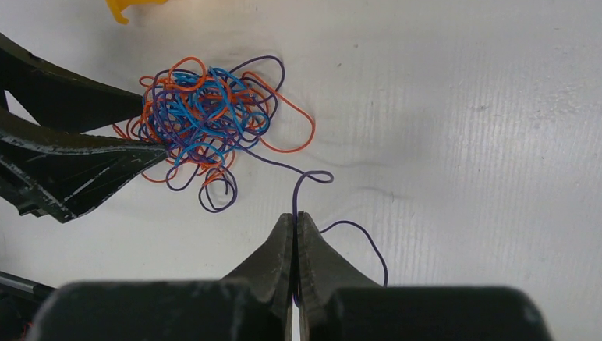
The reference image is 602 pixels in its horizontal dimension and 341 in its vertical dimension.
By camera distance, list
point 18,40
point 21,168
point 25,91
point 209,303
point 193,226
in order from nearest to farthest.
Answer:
point 209,303
point 21,168
point 25,91
point 193,226
point 18,40

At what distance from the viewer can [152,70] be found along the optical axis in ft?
0.976

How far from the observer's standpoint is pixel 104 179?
24.0 cm

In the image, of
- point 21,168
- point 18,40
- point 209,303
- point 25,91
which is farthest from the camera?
point 18,40

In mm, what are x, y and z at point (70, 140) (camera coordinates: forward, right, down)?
(204, -142, -19)

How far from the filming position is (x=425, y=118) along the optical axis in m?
0.230

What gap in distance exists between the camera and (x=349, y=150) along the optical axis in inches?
9.92

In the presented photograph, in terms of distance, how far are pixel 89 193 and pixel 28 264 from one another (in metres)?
0.285

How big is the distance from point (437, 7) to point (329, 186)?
14.1 cm

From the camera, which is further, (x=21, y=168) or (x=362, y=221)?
(x=362, y=221)

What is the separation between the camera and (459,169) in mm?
229

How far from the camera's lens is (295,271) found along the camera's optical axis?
3.59 inches

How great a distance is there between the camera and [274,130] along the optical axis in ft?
0.885

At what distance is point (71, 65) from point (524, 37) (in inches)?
15.10

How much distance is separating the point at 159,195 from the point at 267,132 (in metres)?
0.133

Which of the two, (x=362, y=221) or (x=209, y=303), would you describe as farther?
(x=362, y=221)

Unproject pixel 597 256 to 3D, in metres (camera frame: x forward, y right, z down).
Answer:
(0.210, 0.186, 0.054)

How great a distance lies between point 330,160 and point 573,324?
198 millimetres

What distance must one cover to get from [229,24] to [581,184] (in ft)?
0.877

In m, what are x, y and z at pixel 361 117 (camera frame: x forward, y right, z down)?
(0.245, 0.043, -0.039)

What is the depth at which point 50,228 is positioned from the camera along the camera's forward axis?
1.271 feet

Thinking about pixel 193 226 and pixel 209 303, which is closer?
pixel 209 303

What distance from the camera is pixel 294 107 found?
0.854 feet
